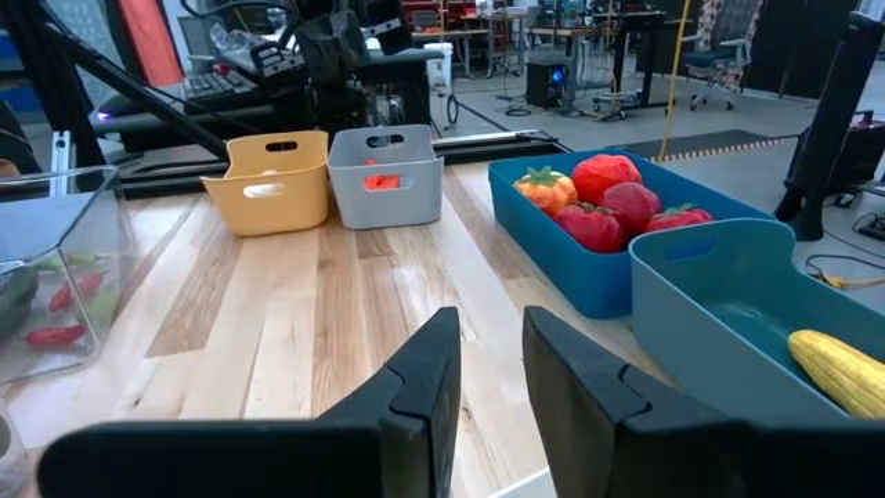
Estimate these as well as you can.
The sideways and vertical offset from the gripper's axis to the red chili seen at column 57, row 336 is 0.312 metres left and 0.123 metres down.
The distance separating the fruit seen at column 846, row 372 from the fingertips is 0.287 metres.
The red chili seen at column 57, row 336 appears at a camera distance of 0.340 metres.
